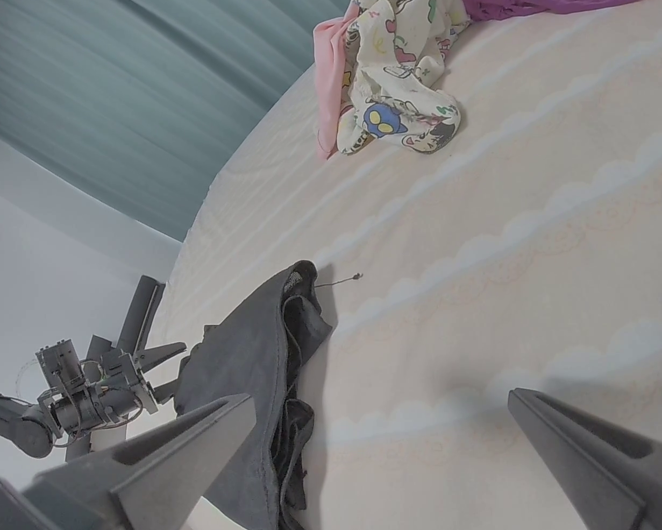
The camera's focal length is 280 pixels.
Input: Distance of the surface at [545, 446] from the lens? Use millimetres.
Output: 56 mm
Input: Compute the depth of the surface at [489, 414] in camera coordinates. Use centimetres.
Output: 10.5 cm
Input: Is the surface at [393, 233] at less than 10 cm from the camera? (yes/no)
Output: No
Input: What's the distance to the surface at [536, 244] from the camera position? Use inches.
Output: 4.7 in
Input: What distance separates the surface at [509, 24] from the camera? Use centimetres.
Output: 19.9 cm
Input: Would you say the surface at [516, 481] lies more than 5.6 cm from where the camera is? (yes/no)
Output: Yes
